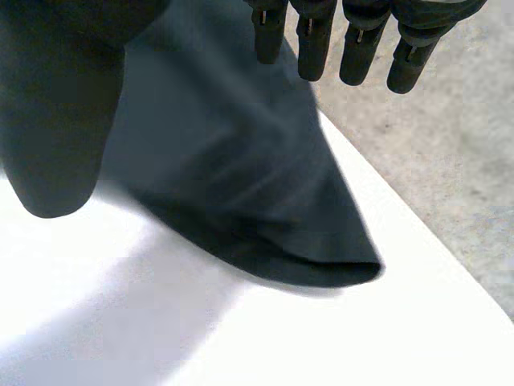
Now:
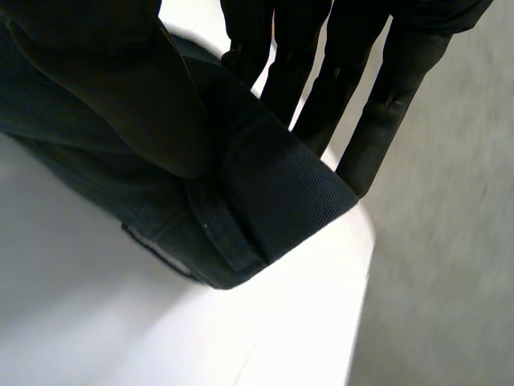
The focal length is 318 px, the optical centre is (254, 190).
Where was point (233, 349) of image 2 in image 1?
out of view
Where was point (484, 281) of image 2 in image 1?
out of view
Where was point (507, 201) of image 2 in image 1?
out of view
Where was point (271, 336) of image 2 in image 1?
out of view
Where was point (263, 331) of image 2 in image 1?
out of view
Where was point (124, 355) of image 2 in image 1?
out of view
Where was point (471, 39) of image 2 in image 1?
out of view
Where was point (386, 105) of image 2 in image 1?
moved
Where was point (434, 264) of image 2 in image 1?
out of view
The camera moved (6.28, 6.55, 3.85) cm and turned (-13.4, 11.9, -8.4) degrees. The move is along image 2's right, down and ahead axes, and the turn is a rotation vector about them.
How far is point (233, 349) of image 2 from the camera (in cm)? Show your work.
In image 1: out of view, so can't triangulate
Depth ≈ 24.2 cm
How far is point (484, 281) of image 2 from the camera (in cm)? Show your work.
In image 1: out of view, so can't triangulate
Depth ≈ 61.3 cm
